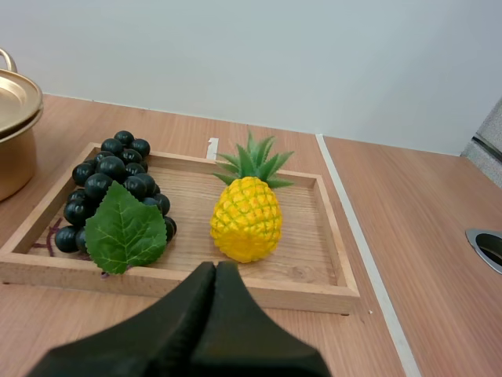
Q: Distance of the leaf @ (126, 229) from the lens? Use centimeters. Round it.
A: 21cm
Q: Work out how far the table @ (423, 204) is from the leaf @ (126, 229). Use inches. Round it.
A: 14in
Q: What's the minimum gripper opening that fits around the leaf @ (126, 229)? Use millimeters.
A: 53mm
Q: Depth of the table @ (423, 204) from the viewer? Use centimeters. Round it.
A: 39cm
